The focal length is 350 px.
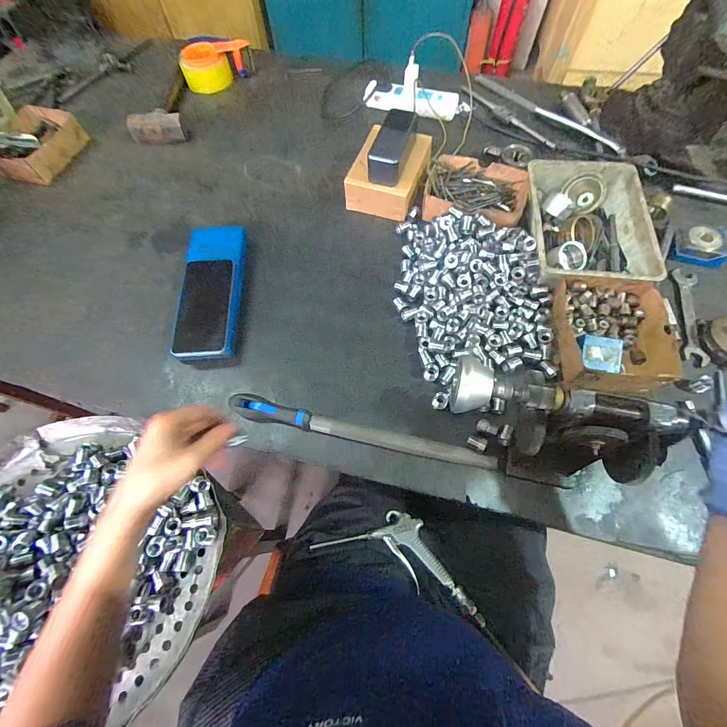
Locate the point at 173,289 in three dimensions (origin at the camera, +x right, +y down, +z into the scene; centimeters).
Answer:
(-33.0, -12.9, 59.9)

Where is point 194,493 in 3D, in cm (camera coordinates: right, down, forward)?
(-23.8, 18.3, 48.6)

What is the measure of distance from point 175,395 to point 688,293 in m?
0.824

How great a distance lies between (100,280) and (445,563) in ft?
2.340

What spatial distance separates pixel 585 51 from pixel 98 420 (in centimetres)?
232.1

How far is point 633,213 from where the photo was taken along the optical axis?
563 mm

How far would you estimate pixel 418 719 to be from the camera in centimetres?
38.0

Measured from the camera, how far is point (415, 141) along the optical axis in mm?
632

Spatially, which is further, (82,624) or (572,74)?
(572,74)

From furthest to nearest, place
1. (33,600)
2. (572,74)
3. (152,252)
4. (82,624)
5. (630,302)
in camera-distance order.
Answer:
(572,74), (152,252), (630,302), (33,600), (82,624)

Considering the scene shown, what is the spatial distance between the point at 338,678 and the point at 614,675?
86.0 centimetres

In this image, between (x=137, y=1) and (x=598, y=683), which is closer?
(x=598, y=683)

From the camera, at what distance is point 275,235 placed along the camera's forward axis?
0.646 meters

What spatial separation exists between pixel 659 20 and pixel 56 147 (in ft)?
7.257

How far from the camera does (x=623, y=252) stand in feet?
1.831

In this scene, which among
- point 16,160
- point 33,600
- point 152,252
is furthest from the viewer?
point 16,160

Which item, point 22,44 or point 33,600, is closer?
point 33,600

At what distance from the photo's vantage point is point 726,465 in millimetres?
292

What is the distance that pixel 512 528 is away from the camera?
0.495m

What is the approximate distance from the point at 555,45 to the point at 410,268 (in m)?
1.894

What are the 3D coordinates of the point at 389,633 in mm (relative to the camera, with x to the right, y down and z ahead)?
(32, 338, 432)

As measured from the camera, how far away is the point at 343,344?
1.763 ft

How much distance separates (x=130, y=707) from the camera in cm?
38.0
